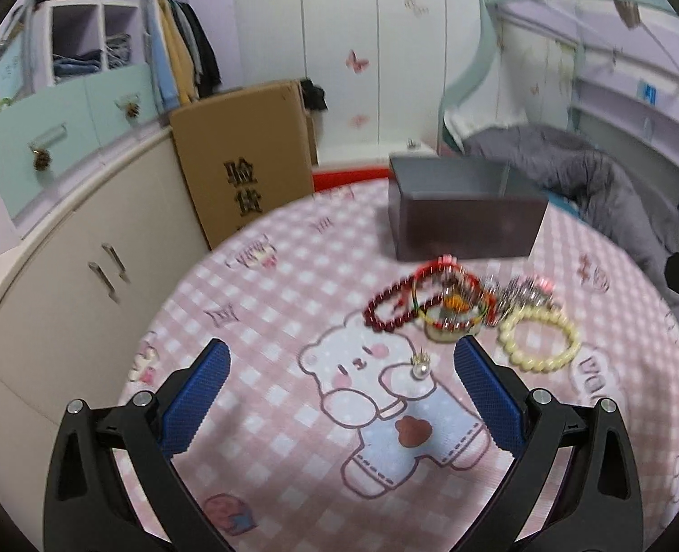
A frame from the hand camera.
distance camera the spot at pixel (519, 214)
20.3 cm.
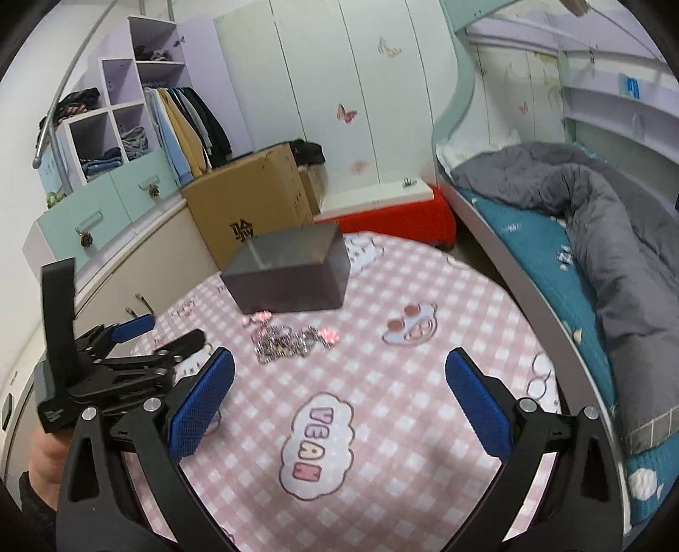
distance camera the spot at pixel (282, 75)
120.4 cm.
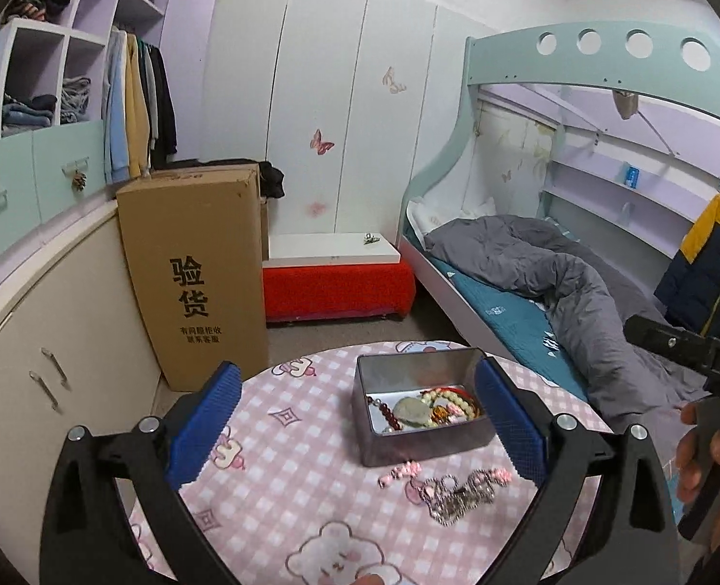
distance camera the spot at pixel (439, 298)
133.5 cm.
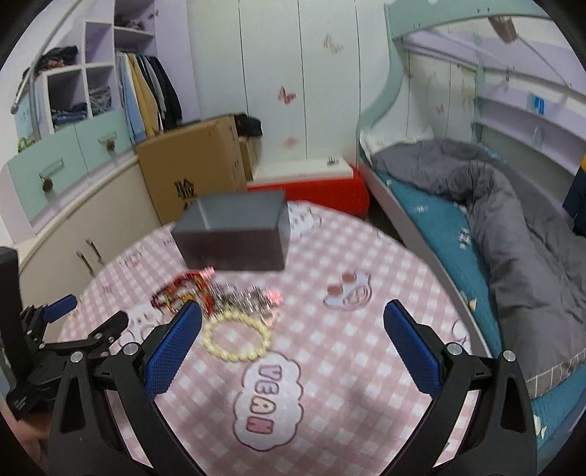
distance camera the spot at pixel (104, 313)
23.6 cm.
